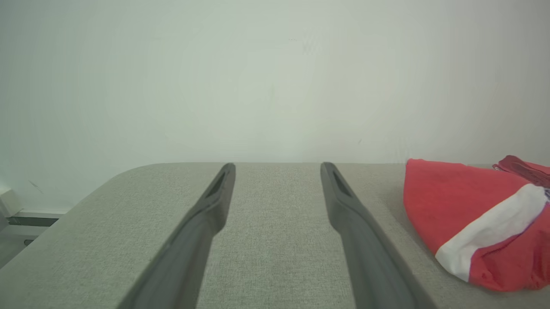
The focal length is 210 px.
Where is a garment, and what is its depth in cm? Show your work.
Location: (472, 215)
Opposite edges: (476, 167), (476, 285)
Apparent size = 285 − 167 = 118 px
Real size ≈ 13.7 cm
Distance from the camera = focal length × real size / apparent size = 210 × 13.7 / 118 = 24.4 cm
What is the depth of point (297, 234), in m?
0.271
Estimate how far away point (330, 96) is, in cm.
57.3
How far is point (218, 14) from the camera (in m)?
0.490
